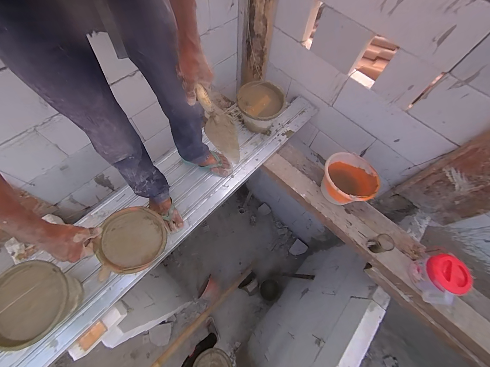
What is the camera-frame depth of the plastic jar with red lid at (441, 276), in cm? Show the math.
Edge pixels: (410, 278), (473, 278)
Physical size parallel to the image plane ≈ 24.4 cm
Size in the image = 473 − 410 = 63 px
Focal length ≈ 220 px
Distance = focal length × physical size ÷ size in the image = 220 × 24.4 ÷ 63 = 85.2 cm
